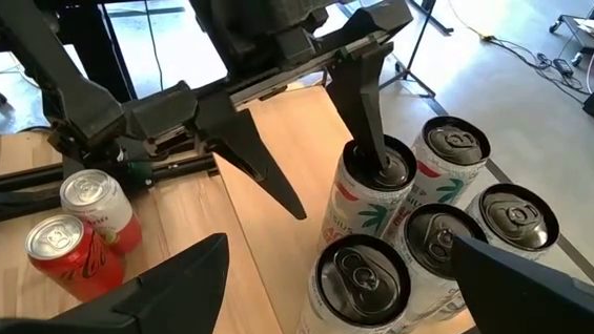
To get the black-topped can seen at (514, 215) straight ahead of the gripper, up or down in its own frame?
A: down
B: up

A

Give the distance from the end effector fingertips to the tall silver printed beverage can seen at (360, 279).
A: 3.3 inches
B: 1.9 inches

A

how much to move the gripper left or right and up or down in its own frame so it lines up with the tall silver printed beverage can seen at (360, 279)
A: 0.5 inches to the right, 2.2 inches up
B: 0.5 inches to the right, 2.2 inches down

B

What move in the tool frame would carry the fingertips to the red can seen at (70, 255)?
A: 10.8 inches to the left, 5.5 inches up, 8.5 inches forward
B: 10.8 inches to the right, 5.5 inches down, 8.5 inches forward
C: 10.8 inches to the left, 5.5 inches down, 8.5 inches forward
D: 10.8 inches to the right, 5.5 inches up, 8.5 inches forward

C

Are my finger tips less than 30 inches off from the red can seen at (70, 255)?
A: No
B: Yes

B

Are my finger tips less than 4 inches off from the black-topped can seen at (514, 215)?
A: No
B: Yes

A

